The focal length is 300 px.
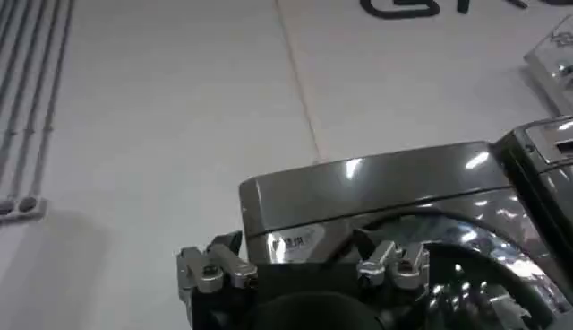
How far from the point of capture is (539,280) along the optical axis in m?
0.56

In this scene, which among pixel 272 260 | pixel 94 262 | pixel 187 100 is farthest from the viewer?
pixel 187 100

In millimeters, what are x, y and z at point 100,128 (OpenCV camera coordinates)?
(-957, -206, 1506)

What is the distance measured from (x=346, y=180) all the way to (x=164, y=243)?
0.92 meters

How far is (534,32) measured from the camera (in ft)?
7.05

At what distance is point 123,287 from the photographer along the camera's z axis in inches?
45.31

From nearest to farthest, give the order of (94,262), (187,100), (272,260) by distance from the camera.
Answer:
1. (272,260)
2. (94,262)
3. (187,100)

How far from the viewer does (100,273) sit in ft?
3.84

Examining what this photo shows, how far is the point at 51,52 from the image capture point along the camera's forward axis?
1.76 m

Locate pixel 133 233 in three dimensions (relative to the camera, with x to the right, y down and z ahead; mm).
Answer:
(-655, 276, 1254)

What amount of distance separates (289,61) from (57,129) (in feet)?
4.32

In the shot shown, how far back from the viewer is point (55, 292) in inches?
44.34

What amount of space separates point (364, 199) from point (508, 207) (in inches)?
12.95

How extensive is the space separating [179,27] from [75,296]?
5.357ft

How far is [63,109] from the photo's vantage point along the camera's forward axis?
1.55m

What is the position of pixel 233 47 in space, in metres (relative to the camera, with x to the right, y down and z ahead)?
(-0.343, -0.770, 1.869)

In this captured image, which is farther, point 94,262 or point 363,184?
point 94,262

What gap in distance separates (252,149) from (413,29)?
59.38 inches

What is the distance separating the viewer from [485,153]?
72.8cm

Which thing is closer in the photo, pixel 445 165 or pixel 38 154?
pixel 445 165

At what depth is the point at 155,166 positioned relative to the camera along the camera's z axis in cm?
141.8

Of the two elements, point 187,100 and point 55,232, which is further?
point 187,100

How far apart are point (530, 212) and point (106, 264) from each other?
1.41 meters
